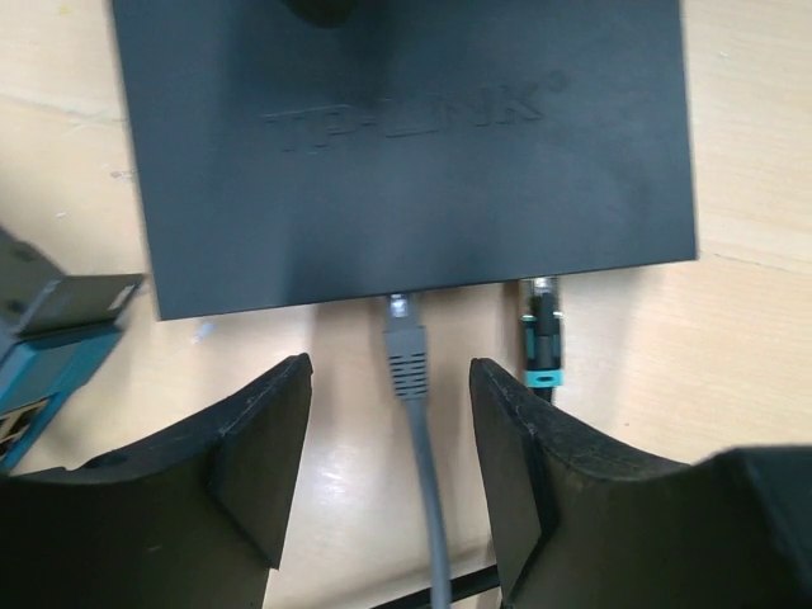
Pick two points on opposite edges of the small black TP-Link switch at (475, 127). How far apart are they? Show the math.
Actual span ≈ 15.3 cm
Edges: (135, 160), (686, 108)
Apparent span = √((686 − 135)² + (160 − 108)²) = 553 px
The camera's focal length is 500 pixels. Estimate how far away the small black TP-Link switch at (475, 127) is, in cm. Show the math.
Depth = focal length × actual span / apparent span = 500 × 15.3 / 553 = 13.8 cm
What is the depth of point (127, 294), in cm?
16.7
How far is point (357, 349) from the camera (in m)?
0.169
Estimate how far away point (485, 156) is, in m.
0.137
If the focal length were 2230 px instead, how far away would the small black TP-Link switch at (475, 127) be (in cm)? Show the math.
Depth = focal length × actual span / apparent span = 2230 × 15.3 / 553 = 61.7 cm
